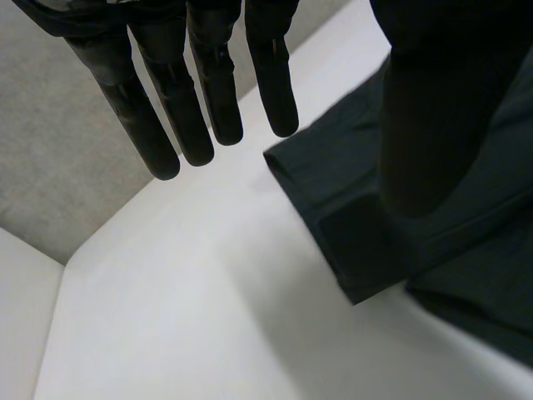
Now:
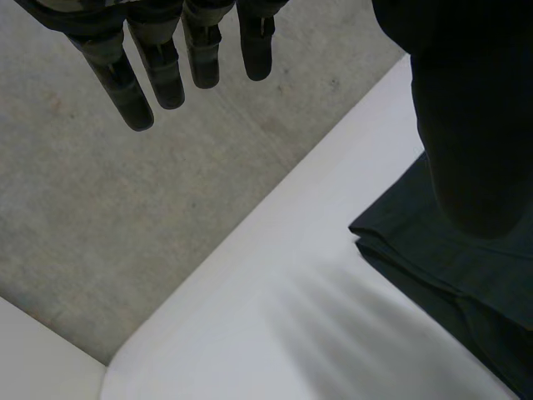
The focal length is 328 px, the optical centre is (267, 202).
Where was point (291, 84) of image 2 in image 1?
out of view
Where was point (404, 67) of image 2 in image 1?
out of view
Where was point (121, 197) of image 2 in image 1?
[33, 108]
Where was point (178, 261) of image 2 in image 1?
[113, 185]
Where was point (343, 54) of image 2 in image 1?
out of view
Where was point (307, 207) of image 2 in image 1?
[257, 121]
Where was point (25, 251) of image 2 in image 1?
out of view
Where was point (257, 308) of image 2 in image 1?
[205, 226]
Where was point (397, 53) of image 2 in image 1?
out of view
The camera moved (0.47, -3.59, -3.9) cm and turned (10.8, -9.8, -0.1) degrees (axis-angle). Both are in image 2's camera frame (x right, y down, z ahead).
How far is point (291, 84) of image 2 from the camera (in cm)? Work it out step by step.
In image 1: out of view, so can't triangulate
Estimated depth ≈ 71.6 cm
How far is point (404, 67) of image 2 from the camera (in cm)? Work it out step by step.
In image 1: out of view, so can't triangulate
Estimated depth ≈ 74.4 cm
